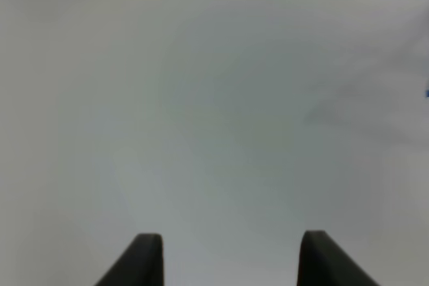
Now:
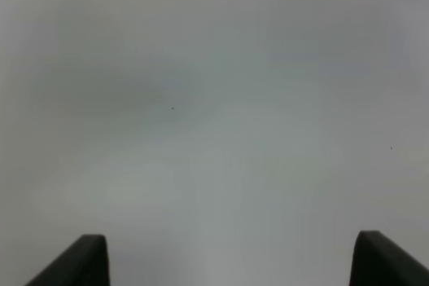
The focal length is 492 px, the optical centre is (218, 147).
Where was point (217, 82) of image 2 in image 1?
[261, 282]
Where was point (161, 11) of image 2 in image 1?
[200, 213]
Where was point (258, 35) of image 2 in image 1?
[288, 222]
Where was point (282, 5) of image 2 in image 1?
[305, 182]
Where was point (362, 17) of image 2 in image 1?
[380, 182]
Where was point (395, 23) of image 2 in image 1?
[410, 183]
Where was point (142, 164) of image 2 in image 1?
out of view
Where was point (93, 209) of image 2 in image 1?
out of view
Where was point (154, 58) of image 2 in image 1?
[203, 266]
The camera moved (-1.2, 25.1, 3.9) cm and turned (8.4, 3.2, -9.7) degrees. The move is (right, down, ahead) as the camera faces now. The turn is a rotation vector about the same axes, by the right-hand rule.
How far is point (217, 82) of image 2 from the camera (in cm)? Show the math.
In image 1: (261, 282)
Lens distortion: small
With the camera's turn undone = (261, 282) rotated by (-8.4, -3.2, 9.7) degrees = (204, 366)
Disparity in y = 366 − 82 = 284 px
Pixels from centre = 366 − 147 = 219 px
Depth = (focal length × move down − pixels from centre × move ahead) ÷ disparity = (492 × 25.1 − 219 × 3.9) ÷ 284 = (12349.2 − 854.1) ÷ 284 = 11495.1 ÷ 284 = 40.5 cm
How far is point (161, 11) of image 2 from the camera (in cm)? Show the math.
In image 1: (200, 213)
Lens distortion: small
With the camera's turn undone = (200, 213) rotated by (-8.4, -3.2, 9.7) degrees = (154, 282)
Disparity in y = 282 − 11 = 271 px
Pixels from centre = 282 − 147 = 135 px
Depth = (focal length × move down − pixels from centre × move ahead) ÷ disparity = (492 × 25.1 − 135 × 3.9) ÷ 271 = (12349.2 − 526.5) ÷ 271 = 11822.7 ÷ 271 = 43.6 cm
